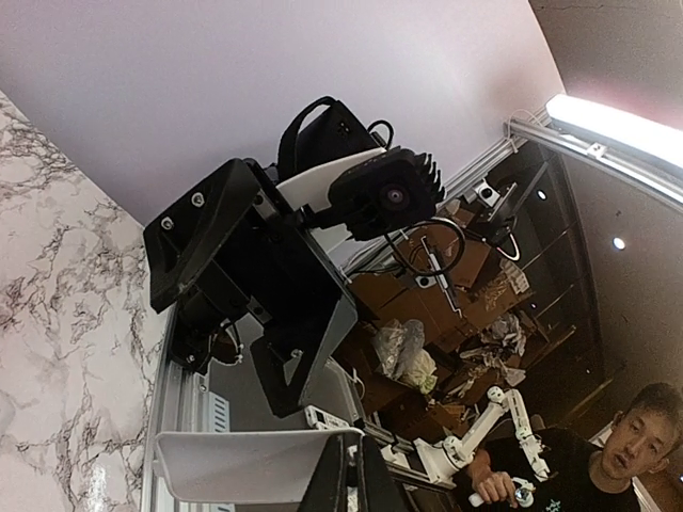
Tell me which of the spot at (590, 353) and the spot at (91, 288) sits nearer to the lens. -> That's the spot at (91, 288).
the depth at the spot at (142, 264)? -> 53.8 cm from the camera.
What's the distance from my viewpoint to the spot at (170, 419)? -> Roughly 38.1 cm from the viewpoint.
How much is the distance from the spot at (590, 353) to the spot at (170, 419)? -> I'd say 491.6 cm.
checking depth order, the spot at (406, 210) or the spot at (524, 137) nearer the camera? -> The spot at (406, 210) is closest.
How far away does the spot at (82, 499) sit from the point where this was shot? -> Maybe 21.4 cm.
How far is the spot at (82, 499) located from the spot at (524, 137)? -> That's roughly 96.2 cm.
